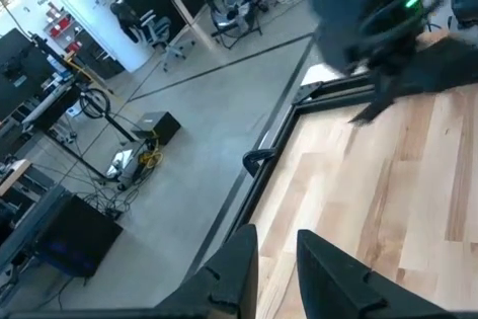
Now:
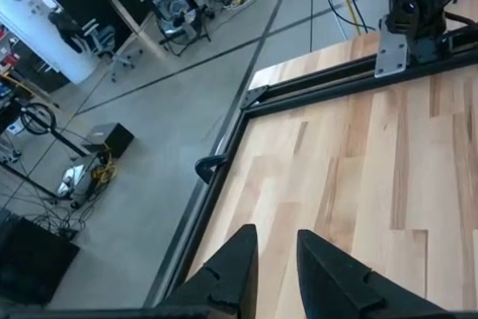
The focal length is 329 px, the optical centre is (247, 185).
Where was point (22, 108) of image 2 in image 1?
[81, 93]
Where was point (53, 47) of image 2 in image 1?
[112, 36]
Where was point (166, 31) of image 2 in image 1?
[219, 24]
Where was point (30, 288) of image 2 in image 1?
[77, 261]
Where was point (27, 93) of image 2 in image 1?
[87, 79]
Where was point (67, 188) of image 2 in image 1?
[115, 171]
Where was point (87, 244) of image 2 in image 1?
[130, 225]
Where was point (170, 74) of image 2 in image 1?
[220, 66]
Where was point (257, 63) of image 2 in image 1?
[309, 58]
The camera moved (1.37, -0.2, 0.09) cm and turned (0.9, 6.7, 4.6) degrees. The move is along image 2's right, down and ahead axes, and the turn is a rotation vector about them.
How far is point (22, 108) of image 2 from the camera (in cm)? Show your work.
In image 1: (81, 93)
Lens distortion: small
Without the rotation = (81, 93) rotated by (-0.9, -6.7, -4.6) degrees = (23, 108)
Parallax in x = 23 − 22 = 1 px, too small to triangulate
Depth by eye ≈ 259.6 cm
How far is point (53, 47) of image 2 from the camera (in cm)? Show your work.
In image 1: (112, 36)
Lens distortion: small
Without the rotation = (112, 36) rotated by (-0.9, -6.7, -4.6) degrees = (53, 47)
Parallax in x = 53 − 53 = 0 px, too small to triangulate
Depth by eye ≈ 481.1 cm
